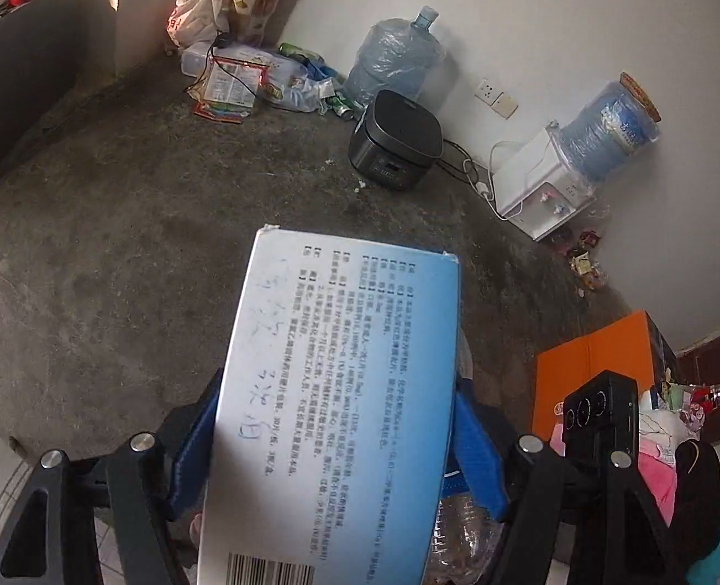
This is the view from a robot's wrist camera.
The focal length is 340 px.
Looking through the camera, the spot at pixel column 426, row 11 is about 77.0 centimetres away.
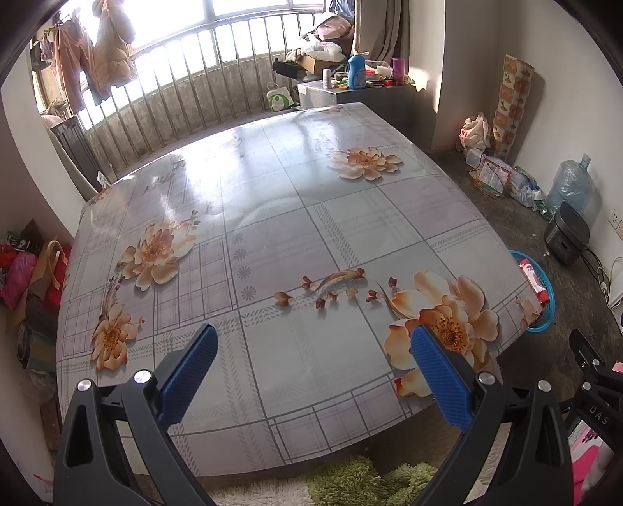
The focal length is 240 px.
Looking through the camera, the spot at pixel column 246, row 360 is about 17.1 centimetres away.
